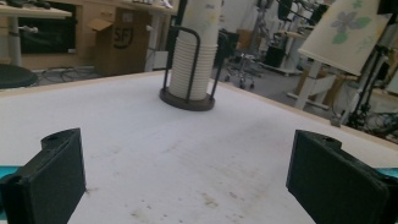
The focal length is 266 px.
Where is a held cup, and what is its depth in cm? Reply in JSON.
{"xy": [346, 30], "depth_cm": 27.8}
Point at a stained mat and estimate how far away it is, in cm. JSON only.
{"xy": [160, 178], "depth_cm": 28.0}
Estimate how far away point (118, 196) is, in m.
0.243
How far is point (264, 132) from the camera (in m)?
0.440
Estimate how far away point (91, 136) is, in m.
0.332
